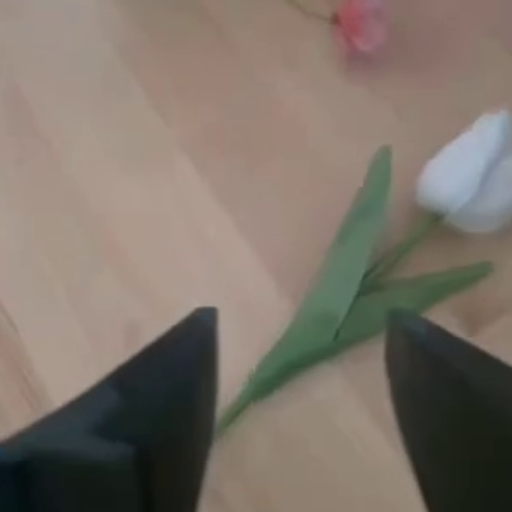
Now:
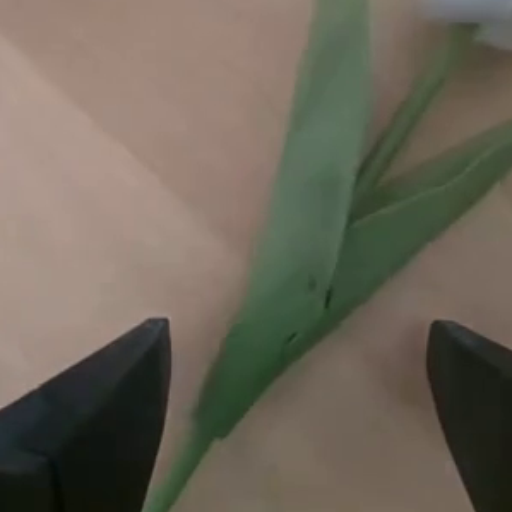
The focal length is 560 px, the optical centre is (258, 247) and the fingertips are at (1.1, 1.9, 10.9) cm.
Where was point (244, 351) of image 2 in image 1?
[281, 352]
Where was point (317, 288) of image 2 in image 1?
[331, 327]
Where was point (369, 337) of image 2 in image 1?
[354, 369]
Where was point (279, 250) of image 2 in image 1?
[318, 302]
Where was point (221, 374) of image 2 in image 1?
[266, 363]
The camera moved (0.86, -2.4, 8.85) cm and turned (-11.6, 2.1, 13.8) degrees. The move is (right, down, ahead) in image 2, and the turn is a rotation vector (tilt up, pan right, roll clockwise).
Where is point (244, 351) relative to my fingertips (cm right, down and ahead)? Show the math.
Same point in image 1: (281, 352)
Lens distortion: small
With the camera's turn undone = (281, 352) rotated by (11.6, -2.1, -13.8) degrees = (271, 233)
Disparity in y = 233 - 351 = -118 px
Pixels from centre = 233 - 247 = -14 px
Depth = (focal length * move down - pixels from centre * move ahead) / disparity = (560 * (-2.4) - (-14) * 8.85) / (-118) = (-1344 - (-123.9)) / (-118) = -1220.1 / (-118) = 10.3 cm
Right of the camera = (x - centre x) * depth / focal length = (244 - 258) * 10.3 / 560 = -0.3 cm
Down from the camera = (y - centre y) * depth / focal length = (351 - 247) * 10.3 / 560 = 1.9 cm
From the fingertips = (right, down, depth) - fingertips = (-0.3, 1.9, 10.3) - (1.1, 1.9, 10.9) = (-1.4, 0.0, -0.6) cm
Is that point where the fingertips would close? yes
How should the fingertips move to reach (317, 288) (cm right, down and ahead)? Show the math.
Same point in image 1: (331, 327)
Lens distortion: small
With the camera's turn undone = (331, 327) rotated by (11.6, -2.1, -13.8) degrees = (313, 197)
Disparity in y = 197 - 288 = -91 px
Pixels from centre = 197 - 247 = -50 px
Depth = (focal length * move down - pixels from centre * move ahead) / disparity = (560 * (-2.4) - (-50) * 8.85) / (-91) = (-1344 - (-442.5)) / (-91) = -901.5 / (-91) = 9.9 cm
Right of the camera = (x - centre x) * depth / focal length = (317 - 258) * 9.9 / 560 = 1.0 cm
Down from the camera = (y - centre y) * depth / focal length = (288 - 247) * 9.9 / 560 = 0.7 cm
From the fingertips = (right, down, depth) - fingertips = (1.0, 0.7, 9.9) - (1.1, 1.9, 10.9) = (-0.1, -1.2, -1.0) cm
Is that point where the fingertips would close? maybe
